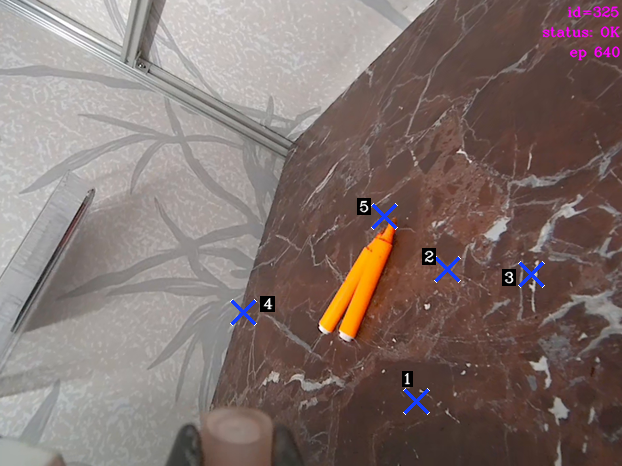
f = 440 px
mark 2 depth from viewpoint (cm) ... 38.7
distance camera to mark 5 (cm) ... 50.2
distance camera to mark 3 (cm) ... 31.7
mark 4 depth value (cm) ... 78.9
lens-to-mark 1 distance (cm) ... 35.8
